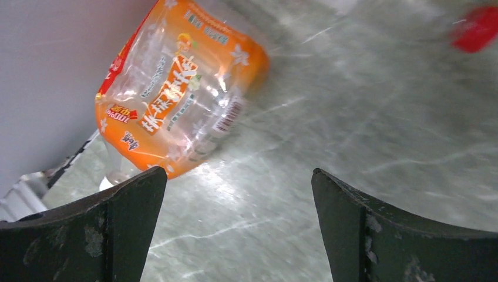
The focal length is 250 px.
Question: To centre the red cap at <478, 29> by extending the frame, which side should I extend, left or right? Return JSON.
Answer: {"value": "right"}

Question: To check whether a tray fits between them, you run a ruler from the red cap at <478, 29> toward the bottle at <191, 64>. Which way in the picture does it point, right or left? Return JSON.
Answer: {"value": "left"}

